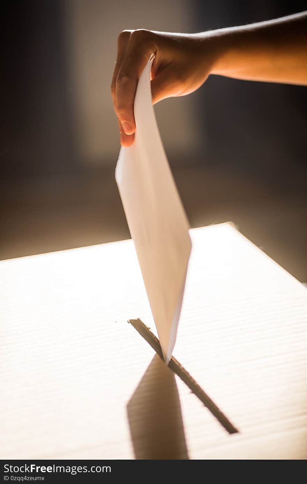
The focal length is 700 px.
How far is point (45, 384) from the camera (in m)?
0.53
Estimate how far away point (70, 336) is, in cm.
58.7
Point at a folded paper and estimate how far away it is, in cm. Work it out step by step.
Location: (154, 218)
Edge pixels: (149, 60), (169, 360)
Size in the image = √((169 - 149)² + (360 - 60)²) = 301 px
Physical size ≈ 22.0 cm
Depth = focal length · physical size / size in the image = 700 · 22.0 / 301 = 51.2 cm
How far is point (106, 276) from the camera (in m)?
0.70
